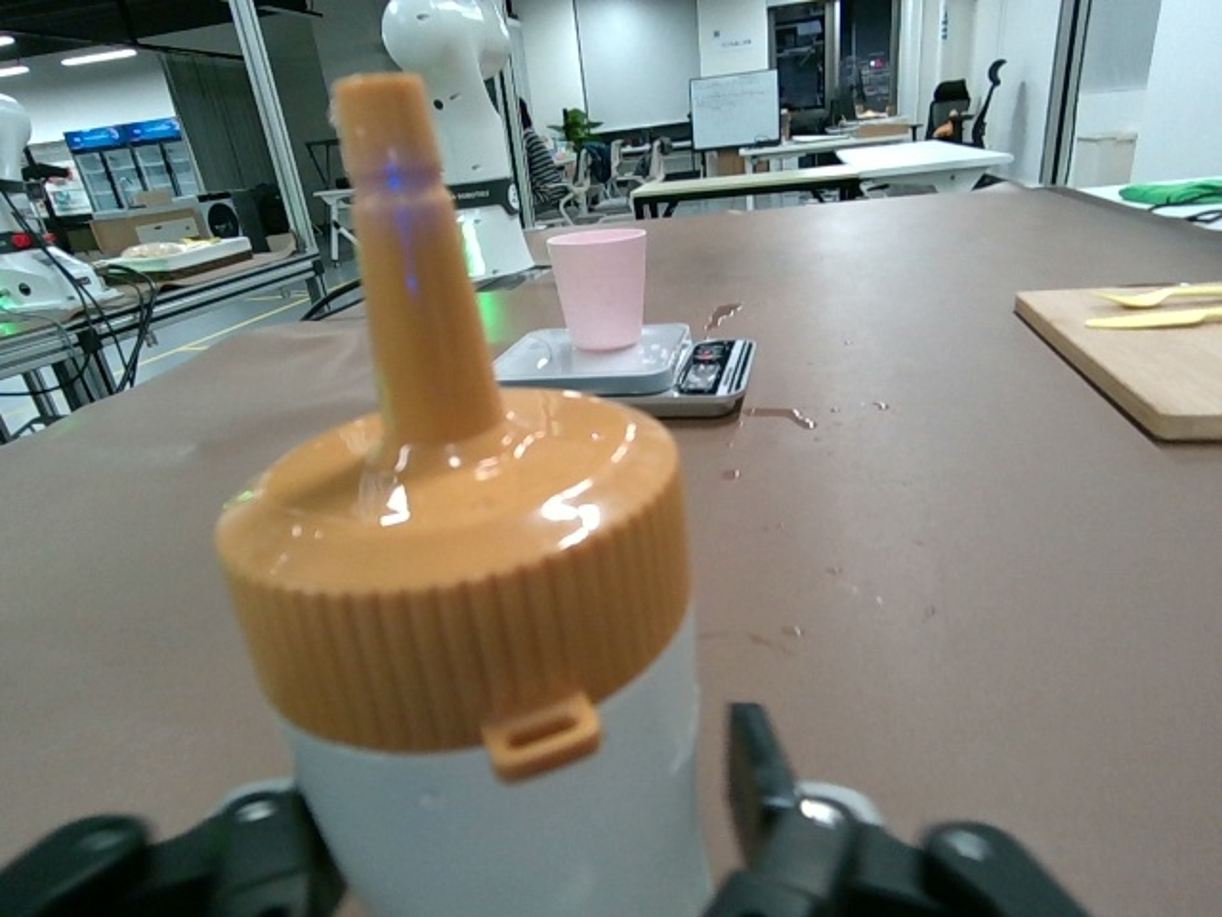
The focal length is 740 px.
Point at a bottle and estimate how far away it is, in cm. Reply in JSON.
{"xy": [480, 575], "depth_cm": 8.5}
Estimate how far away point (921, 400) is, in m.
0.512
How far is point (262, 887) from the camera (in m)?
0.090
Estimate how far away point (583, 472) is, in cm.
9.6
